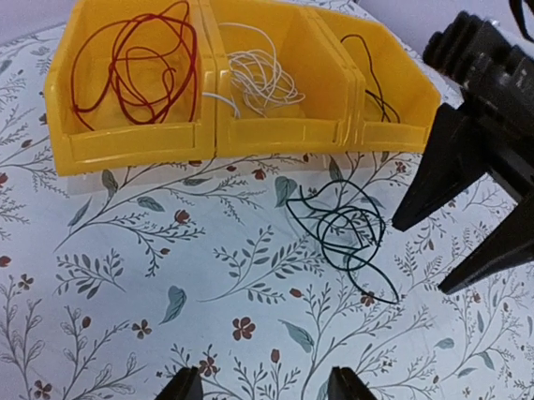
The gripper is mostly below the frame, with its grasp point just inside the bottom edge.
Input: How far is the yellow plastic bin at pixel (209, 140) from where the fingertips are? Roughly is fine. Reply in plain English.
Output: Looks like 177 mm.
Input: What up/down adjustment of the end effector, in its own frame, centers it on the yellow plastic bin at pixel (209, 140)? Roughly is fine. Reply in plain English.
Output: Move the gripper 42 mm up.
